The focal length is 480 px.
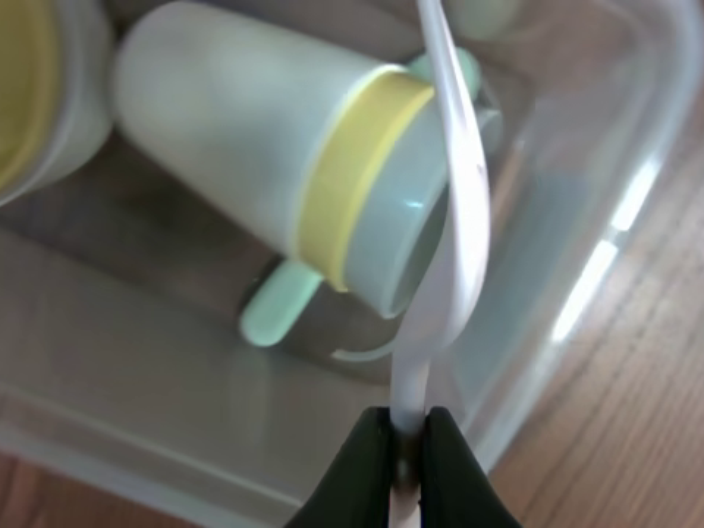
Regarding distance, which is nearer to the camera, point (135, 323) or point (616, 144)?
point (616, 144)

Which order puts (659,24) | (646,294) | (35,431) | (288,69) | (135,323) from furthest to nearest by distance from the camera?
(35,431), (135,323), (646,294), (288,69), (659,24)

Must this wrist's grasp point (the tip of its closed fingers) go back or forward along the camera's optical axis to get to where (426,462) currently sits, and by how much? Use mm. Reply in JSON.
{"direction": "back", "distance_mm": 23}

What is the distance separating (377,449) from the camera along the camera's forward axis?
0.078m

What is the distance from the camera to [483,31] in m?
0.195

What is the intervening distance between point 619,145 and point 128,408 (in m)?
0.257

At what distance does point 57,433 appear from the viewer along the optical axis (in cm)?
26.8

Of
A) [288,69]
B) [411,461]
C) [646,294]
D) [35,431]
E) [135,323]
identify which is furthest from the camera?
[35,431]

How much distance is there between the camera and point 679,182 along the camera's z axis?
7.82 inches

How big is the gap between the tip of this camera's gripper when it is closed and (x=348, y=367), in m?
0.146

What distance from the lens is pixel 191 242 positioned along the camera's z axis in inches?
9.21

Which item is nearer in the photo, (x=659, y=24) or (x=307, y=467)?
(x=659, y=24)

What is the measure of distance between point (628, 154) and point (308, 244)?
0.093 m

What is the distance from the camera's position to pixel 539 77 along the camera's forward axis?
0.196m

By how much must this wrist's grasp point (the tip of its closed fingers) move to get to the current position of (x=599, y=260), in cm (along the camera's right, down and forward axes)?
(5.4, -3.5, 2.0)

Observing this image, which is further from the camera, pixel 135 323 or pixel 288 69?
pixel 135 323

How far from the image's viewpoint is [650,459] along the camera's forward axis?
0.230 metres

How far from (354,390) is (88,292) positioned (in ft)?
0.459

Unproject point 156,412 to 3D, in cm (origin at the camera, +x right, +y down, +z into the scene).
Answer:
(-10.2, 7.8, 25.8)

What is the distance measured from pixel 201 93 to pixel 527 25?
0.134 metres

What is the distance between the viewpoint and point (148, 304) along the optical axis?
0.802ft

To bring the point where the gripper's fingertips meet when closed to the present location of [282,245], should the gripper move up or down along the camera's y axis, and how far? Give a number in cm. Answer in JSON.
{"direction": "up", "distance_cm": 4.0}

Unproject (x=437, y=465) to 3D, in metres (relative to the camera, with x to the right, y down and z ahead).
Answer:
(0.013, 0.030, 0.069)

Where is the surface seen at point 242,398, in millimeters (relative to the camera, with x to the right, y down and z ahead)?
(-55, 69, 250)

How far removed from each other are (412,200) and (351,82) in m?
0.040

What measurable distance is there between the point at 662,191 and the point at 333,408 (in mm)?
188

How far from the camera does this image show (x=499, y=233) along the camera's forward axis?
0.213m
